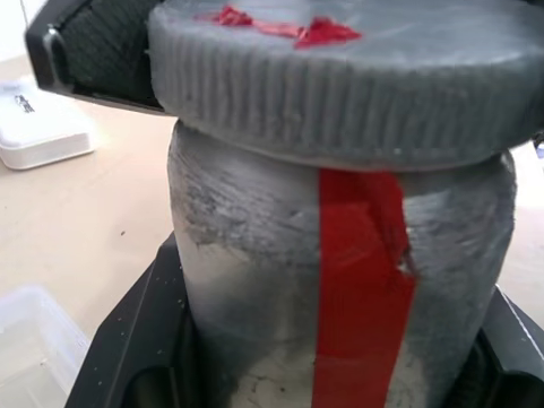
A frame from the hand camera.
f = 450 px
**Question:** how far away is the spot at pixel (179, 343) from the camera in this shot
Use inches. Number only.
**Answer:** 2.4

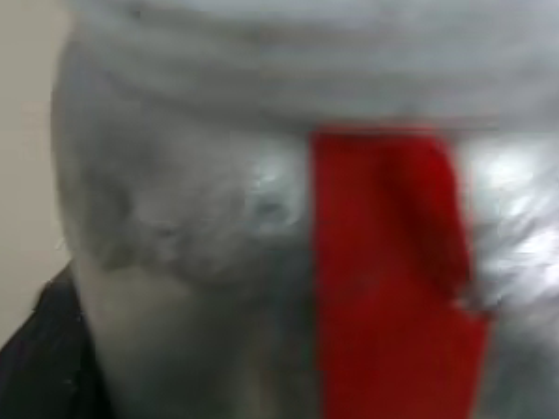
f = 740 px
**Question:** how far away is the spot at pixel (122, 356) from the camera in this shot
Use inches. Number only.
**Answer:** 2.4

